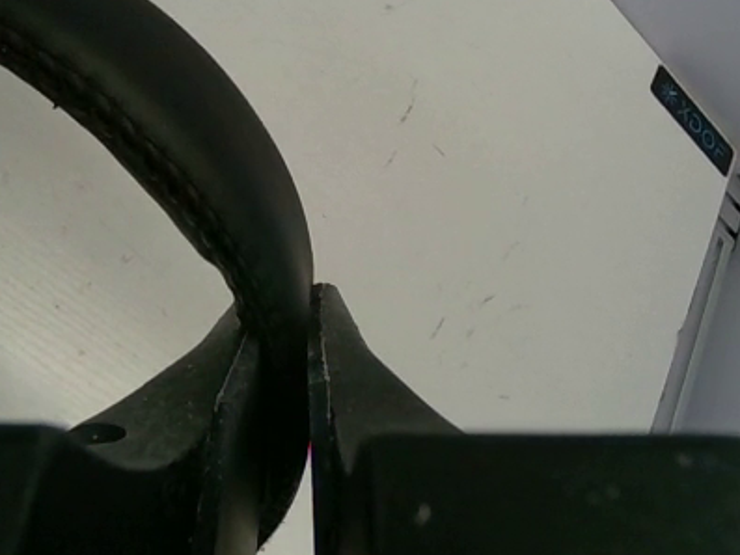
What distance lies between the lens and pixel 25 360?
31.4 cm

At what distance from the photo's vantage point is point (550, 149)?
518 mm

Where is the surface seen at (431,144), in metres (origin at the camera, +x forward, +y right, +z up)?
(0.459, 0.038, 0.084)

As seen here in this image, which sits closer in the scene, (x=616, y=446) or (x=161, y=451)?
(x=616, y=446)

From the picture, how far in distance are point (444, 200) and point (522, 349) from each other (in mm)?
107

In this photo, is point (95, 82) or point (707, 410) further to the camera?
point (707, 410)

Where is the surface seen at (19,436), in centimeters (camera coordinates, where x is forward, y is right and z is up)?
(3.5, -1.7, -0.8)

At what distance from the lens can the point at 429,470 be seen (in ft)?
0.119

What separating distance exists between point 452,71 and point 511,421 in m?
0.227

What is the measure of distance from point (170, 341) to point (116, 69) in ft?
0.917

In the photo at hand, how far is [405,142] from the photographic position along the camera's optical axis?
44.8cm

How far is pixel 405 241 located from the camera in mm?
437

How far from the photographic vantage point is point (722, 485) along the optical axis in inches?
1.43

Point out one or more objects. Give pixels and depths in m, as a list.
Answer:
- table (472, 99): 0.484 m

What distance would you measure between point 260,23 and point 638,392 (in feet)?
1.177

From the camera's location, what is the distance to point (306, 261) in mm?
113

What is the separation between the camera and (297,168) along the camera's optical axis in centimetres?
40.4

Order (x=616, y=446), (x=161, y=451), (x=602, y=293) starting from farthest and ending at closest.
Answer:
(x=602, y=293)
(x=161, y=451)
(x=616, y=446)
